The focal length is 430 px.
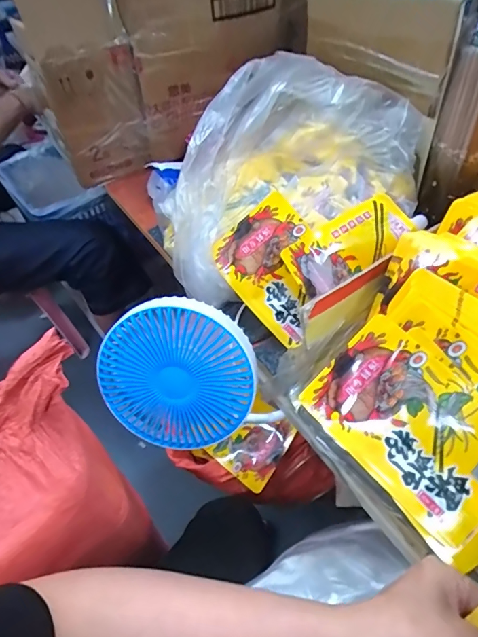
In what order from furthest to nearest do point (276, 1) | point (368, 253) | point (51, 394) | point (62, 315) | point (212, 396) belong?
point (62, 315) > point (276, 1) > point (368, 253) > point (212, 396) > point (51, 394)

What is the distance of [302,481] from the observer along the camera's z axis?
70.6cm

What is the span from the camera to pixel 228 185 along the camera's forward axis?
0.507 metres

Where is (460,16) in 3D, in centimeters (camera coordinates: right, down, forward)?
(23.6, -32.2, 45.5)

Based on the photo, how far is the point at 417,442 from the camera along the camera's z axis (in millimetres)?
382

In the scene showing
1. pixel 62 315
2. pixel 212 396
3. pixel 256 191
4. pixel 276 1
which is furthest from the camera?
pixel 62 315

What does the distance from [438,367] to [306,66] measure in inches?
14.88

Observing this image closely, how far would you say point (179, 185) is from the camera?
0.484 metres

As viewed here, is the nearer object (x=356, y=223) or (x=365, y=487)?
(x=365, y=487)

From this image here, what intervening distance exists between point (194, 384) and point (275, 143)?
330mm

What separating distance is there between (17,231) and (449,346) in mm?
939

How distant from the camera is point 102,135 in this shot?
763 millimetres

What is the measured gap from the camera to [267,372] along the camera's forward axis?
49.8 centimetres

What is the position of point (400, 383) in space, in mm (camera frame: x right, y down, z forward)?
(151, 60, 397)

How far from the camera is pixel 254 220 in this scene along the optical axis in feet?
1.703

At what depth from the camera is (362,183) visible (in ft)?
1.832

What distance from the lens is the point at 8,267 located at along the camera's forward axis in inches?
39.59

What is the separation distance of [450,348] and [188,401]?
10.12 inches

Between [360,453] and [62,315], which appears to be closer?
[360,453]

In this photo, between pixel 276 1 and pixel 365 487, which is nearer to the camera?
pixel 365 487

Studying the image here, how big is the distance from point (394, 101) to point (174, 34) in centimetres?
38.3

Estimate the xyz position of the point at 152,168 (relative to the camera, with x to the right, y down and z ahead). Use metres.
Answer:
(-0.156, -0.271, 0.767)

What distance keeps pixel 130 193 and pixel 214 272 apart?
43.2 cm
